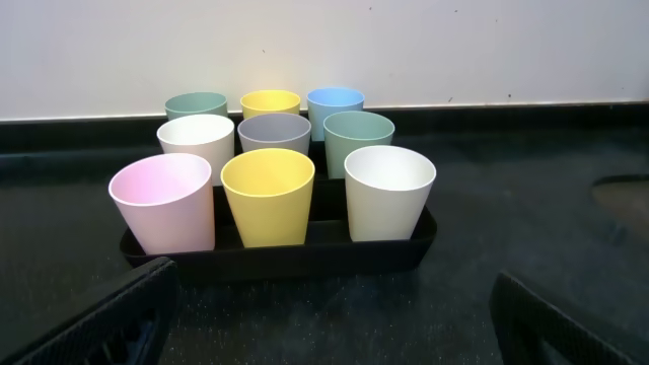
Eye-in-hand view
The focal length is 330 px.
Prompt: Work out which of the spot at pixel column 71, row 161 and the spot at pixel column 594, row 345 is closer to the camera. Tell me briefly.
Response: The spot at pixel column 594, row 345, I think.

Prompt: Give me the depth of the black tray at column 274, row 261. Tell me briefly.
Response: Around 0.273 m.

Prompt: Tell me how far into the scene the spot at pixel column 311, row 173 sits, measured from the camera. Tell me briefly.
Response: The depth is 0.259 m.

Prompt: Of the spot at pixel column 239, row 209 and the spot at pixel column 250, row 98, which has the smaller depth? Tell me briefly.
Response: It looks like the spot at pixel column 239, row 209 is nearer.

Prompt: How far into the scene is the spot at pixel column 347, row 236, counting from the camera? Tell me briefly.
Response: Around 0.333 m.

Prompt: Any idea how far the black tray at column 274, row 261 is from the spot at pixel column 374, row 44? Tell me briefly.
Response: Around 0.318 m.

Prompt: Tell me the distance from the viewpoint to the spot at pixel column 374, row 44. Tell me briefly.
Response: 0.436 m or so.

